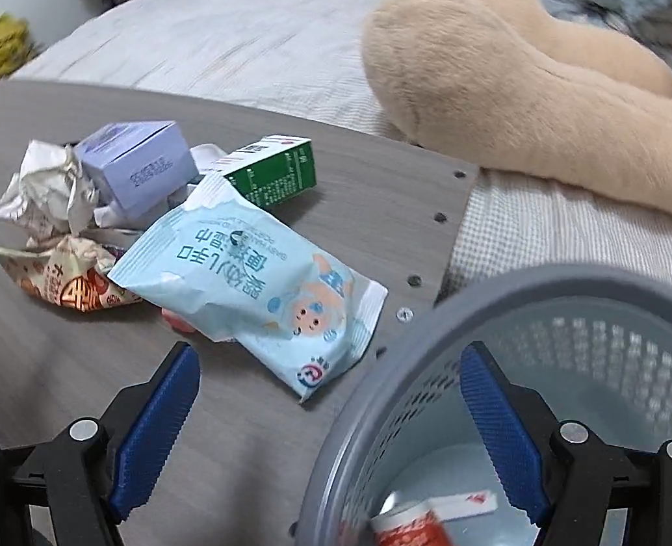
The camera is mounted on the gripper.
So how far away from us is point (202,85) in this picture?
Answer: approx. 53.4 centimetres
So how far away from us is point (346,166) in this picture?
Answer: approx. 26.5 centimetres
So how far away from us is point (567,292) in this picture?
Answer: approx. 18.0 centimetres
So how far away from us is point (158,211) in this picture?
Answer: approx. 18.0 centimetres
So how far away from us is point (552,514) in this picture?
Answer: approx. 5.5 centimetres
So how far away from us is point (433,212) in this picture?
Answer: approx. 23.9 centimetres
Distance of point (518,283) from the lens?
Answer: approx. 17.2 centimetres
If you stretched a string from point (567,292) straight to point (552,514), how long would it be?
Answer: approx. 15.2 centimetres
